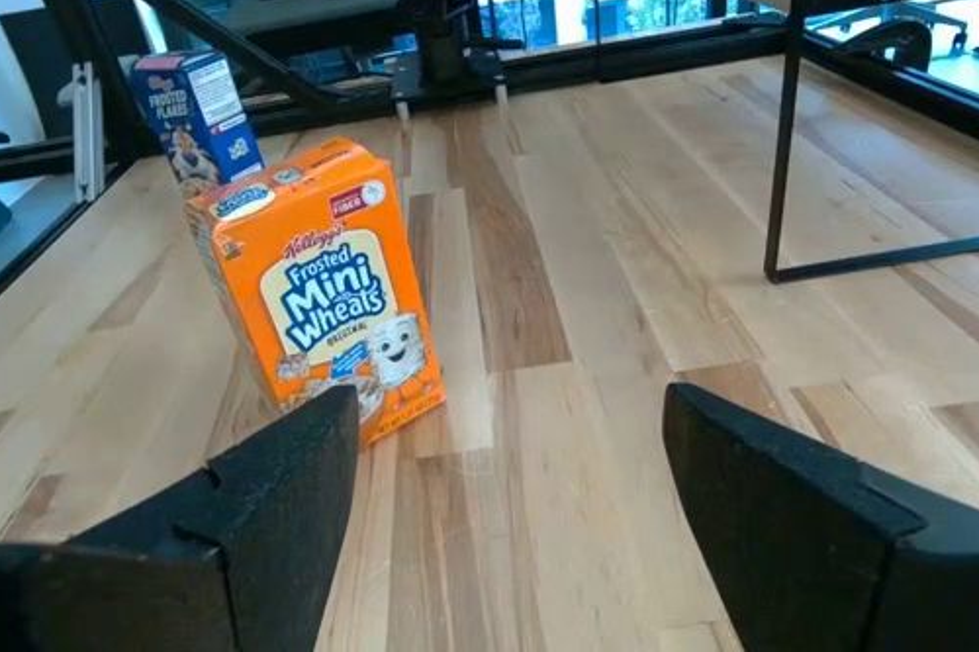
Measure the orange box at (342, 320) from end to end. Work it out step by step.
Real size ≈ 12.7 cm
Edge pixels: (277, 165), (389, 432)
Size in pixels = √((389 − 277)² + (432 − 165)²) = 290 px
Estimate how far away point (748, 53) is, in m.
0.682
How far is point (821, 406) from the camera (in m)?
0.271
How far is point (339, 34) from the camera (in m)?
1.007
